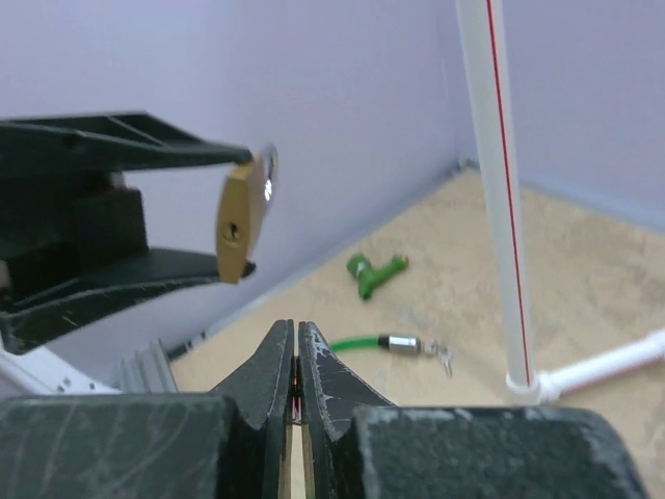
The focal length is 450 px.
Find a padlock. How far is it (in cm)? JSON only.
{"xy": [235, 220], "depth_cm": 21.4}
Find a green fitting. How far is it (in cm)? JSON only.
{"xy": [374, 272], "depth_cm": 75.1}
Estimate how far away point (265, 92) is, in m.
0.750
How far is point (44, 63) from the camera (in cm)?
60.3
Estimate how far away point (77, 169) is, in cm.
20.1
